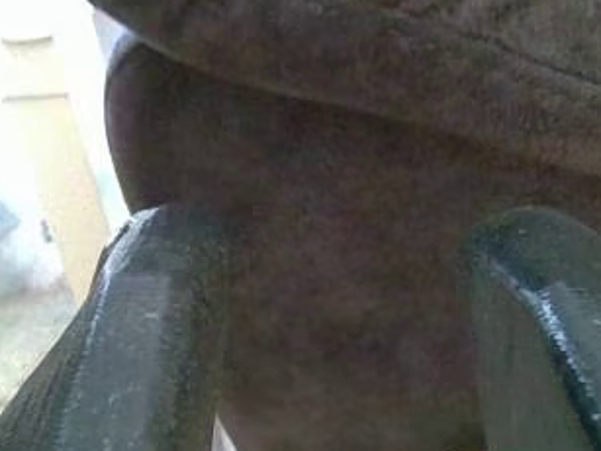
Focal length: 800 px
<question>What distance separates point (253, 79) from the camera?</question>
<answer>Around 192 mm.</answer>
<question>What depth does the camera see point (349, 251) at?</question>
<answer>Estimated at 279 mm.</answer>
<question>How much distance separates the camera from point (374, 389)?</question>
<answer>Approximately 341 mm.</answer>
<question>Which one is more in the foreground, point (517, 6) or point (222, 295)?</question>
<answer>It looks like point (222, 295) is nearer.</answer>
<question>Between point (175, 155) and point (331, 59), what's closest to the camera?</question>
<answer>Point (331, 59).</answer>
<question>Kindly provide the distance between point (331, 59) and point (517, 6).</question>
<answer>roughly 41 mm</answer>
<question>Give an estimate of the distance between point (222, 295) and point (349, 251).</question>
<answer>Approximately 195 mm.</answer>
